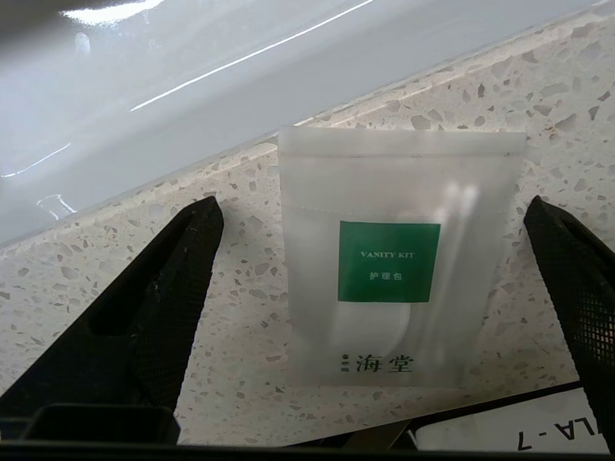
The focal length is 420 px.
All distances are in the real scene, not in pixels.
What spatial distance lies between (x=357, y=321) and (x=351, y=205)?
0.144 ft

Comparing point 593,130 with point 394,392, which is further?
point 394,392

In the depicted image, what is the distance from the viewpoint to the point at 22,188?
0.887 feet

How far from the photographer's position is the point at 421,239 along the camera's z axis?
0.126m

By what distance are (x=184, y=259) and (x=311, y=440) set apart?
0.409ft

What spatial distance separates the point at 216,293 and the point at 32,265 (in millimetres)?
64

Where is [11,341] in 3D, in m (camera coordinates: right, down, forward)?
(-0.116, 0.044, 0.172)

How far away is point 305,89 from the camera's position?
9.05 inches

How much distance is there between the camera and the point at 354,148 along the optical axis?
0.379 feet

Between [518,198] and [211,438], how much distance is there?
161 mm

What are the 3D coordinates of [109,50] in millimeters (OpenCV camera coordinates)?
(-110, -101, 243)

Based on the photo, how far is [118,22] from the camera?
0.775ft

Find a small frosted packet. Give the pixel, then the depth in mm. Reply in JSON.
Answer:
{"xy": [394, 257], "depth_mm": 130}

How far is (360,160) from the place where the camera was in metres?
0.116

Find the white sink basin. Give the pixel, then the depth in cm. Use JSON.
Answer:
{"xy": [90, 83], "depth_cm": 25.1}

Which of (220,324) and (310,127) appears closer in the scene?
(310,127)

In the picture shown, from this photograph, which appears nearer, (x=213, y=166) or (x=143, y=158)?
(x=213, y=166)

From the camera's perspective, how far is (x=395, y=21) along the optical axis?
0.687ft

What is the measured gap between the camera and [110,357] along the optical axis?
0.242 feet
